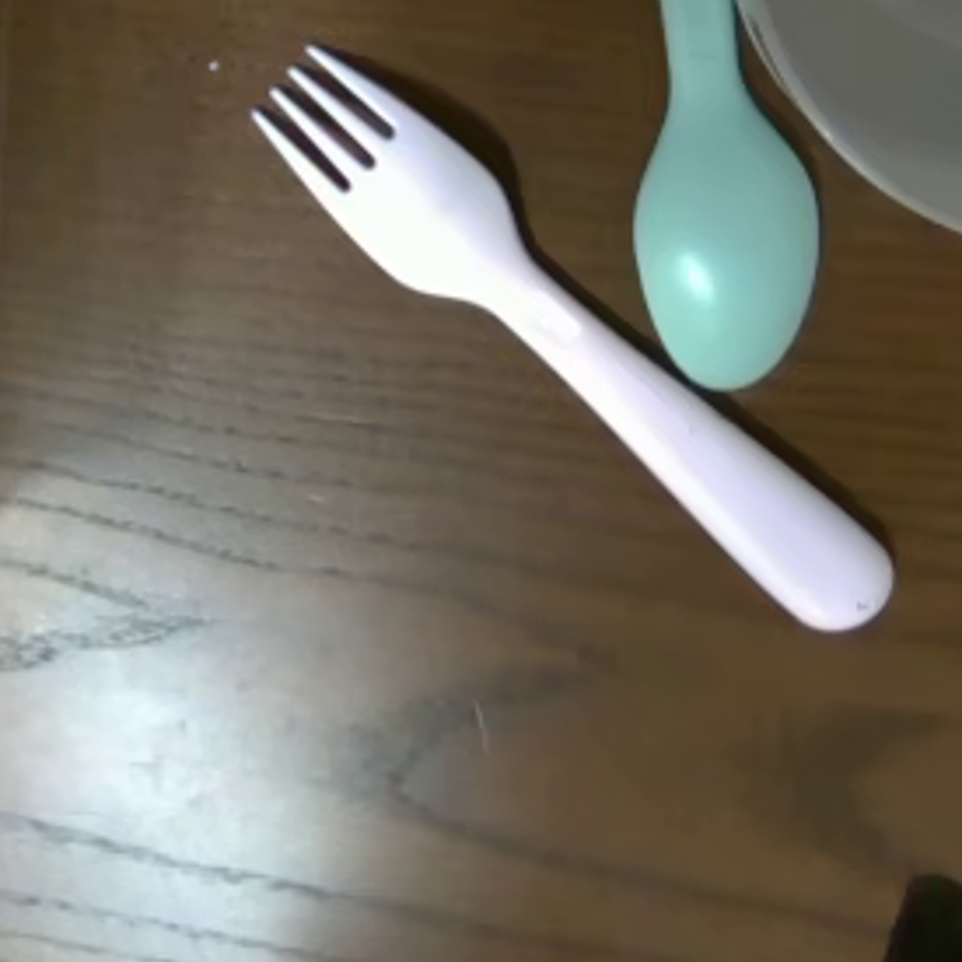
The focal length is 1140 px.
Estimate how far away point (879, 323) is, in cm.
22.0
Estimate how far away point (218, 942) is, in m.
0.275
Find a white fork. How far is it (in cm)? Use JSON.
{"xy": [418, 208], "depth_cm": 20.8}
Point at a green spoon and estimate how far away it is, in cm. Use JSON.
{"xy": [729, 211], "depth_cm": 20.6}
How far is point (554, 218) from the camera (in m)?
0.217
